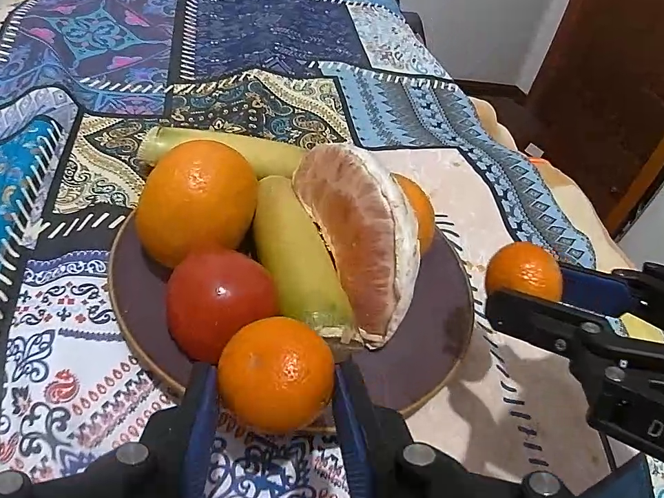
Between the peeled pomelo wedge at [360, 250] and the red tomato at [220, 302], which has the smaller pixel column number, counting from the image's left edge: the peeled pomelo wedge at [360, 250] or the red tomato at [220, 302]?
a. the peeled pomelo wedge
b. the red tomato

b.

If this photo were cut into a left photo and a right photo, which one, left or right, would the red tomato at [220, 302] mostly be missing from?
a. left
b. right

b.

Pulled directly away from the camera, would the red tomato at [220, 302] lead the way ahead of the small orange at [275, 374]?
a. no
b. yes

b.

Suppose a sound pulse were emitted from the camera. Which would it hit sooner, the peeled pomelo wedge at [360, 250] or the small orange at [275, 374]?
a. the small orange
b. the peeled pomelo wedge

a.

